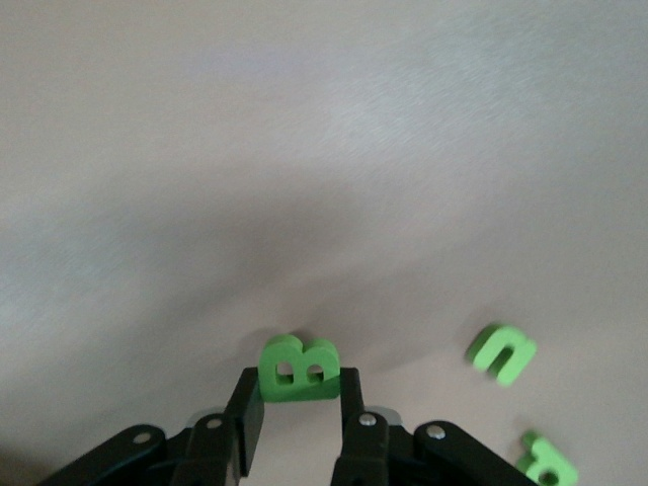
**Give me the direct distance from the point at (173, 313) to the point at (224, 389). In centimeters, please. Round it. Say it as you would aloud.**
four centimetres

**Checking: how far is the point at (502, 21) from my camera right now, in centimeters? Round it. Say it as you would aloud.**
sixteen centimetres

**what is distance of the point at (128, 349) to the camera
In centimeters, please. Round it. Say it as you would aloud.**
seventeen centimetres

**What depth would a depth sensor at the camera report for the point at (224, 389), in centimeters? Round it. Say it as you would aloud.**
eighteen centimetres

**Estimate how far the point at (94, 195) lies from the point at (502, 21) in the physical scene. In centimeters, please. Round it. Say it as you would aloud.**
eighteen centimetres

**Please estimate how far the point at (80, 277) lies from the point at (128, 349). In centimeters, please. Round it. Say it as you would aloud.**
four centimetres

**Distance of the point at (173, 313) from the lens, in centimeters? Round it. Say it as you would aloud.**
seventeen centimetres

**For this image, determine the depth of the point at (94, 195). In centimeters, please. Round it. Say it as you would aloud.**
sixteen centimetres

